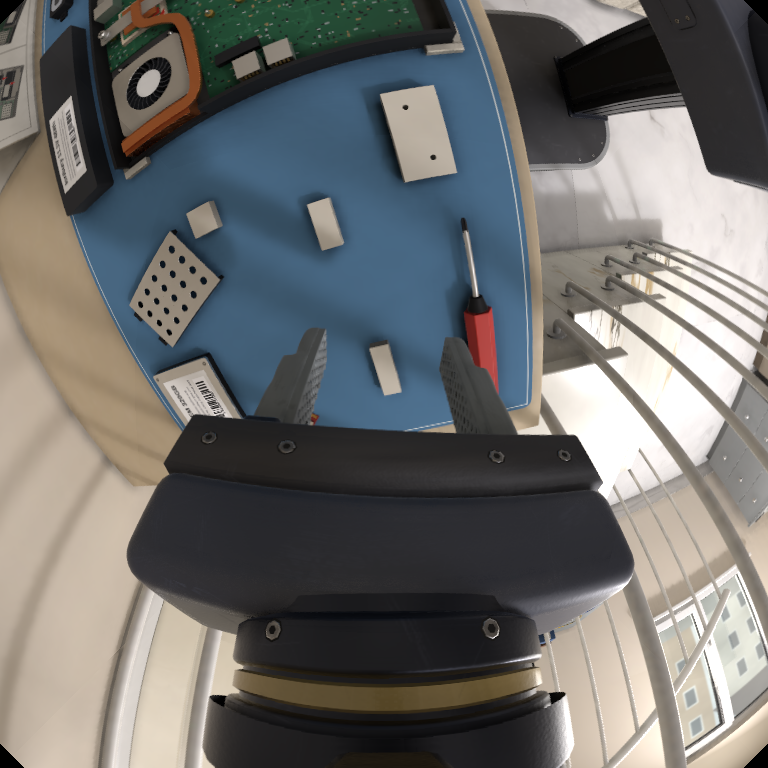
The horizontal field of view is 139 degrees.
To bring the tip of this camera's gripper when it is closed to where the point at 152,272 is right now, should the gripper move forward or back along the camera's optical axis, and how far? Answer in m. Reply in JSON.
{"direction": "forward", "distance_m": 0.023}

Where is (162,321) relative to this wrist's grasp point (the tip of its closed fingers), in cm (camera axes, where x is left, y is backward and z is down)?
(18.0, -4.7, -3.2)

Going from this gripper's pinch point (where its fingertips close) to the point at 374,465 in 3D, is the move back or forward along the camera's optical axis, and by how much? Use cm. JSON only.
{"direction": "back", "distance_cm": 9.4}

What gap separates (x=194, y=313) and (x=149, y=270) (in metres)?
0.053

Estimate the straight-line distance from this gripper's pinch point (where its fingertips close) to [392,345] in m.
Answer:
0.074

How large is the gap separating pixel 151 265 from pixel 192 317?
55mm

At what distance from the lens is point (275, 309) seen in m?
0.218

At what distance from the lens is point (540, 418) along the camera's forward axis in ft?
1.574

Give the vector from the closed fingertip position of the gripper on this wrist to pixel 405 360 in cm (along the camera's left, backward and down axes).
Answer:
(-1.6, -8.1, 0.0)

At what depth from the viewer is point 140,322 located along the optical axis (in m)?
0.217

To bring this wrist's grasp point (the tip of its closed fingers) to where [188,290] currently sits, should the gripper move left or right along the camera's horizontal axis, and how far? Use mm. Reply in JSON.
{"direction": "left", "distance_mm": 145}

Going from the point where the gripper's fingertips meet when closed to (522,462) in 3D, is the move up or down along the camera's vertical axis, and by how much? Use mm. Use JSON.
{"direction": "down", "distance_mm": 38}

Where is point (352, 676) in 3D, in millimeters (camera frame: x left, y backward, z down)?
(4, -29, 38)

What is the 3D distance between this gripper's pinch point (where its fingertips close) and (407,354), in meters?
0.080

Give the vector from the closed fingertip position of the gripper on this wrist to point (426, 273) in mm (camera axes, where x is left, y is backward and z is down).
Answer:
(-28, -42, -57)

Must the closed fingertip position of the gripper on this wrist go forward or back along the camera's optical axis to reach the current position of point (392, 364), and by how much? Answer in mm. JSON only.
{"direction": "forward", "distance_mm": 74}

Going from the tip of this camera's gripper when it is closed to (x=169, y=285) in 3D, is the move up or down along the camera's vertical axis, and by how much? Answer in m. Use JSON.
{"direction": "up", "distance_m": 0.056}

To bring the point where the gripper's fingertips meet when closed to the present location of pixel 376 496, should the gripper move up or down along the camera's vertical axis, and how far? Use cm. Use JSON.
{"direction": "down", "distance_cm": 4.2}

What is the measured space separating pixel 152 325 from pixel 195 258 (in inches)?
3.00

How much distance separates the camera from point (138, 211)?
16.4 cm
